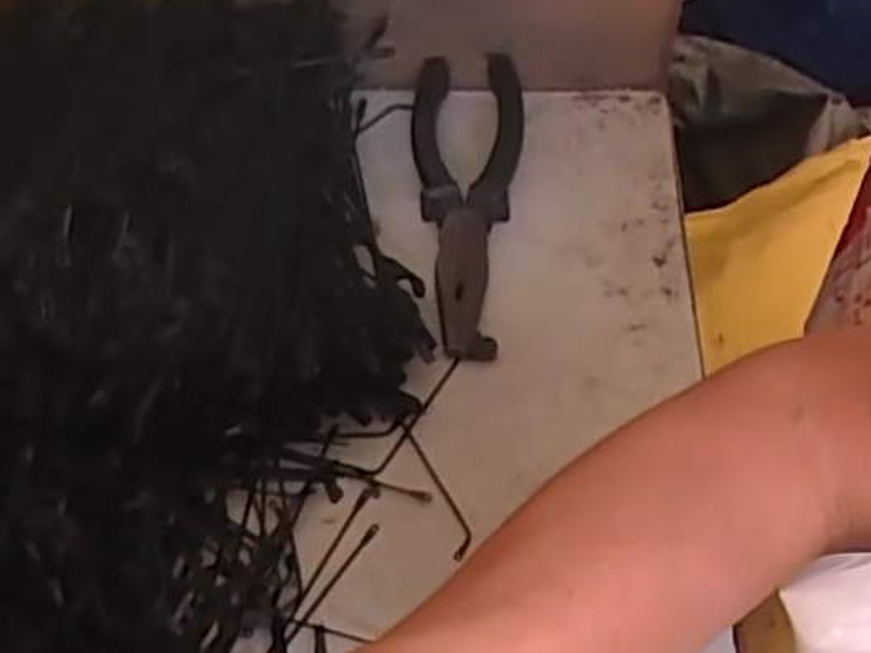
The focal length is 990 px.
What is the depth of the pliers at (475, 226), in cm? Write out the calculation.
Edges: (490, 54), (490, 361)
Real span parallel to the image plane ≈ 14.1 cm
Span in the image = 361 - 54 = 307 px
Distance = focal length × real span / span in the image = 990 × 14.1 / 307 = 45.5 cm
